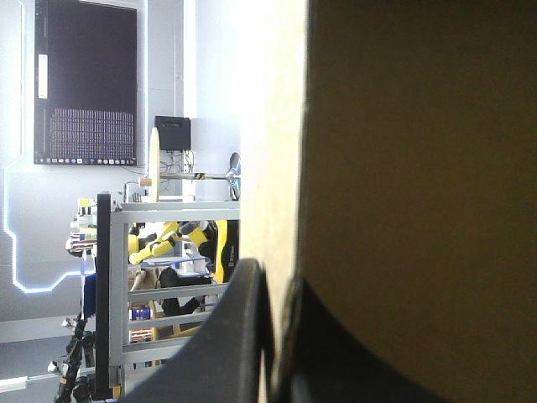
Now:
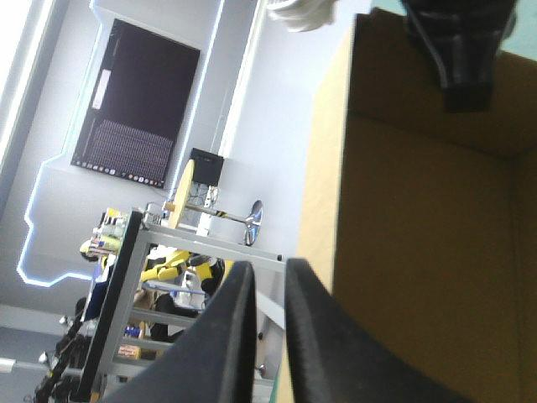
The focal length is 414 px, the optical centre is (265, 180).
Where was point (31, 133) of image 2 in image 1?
out of view
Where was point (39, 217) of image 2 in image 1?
[18, 226]
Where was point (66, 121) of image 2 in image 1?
[15, 119]
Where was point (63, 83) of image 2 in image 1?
out of view
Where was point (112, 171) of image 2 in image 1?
[80, 160]
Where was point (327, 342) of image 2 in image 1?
on the gripper
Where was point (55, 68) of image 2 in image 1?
out of view
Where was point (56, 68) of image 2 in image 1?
out of view
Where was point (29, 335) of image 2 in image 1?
[46, 340]
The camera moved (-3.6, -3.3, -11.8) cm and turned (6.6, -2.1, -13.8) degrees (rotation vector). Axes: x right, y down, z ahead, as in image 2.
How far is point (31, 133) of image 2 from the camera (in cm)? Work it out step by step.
Match in image 1: out of view, so can't triangulate
Depth ~ 373.0 cm
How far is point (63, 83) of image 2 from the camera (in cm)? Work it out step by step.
Match in image 1: out of view, so can't triangulate
Depth ~ 376.6 cm
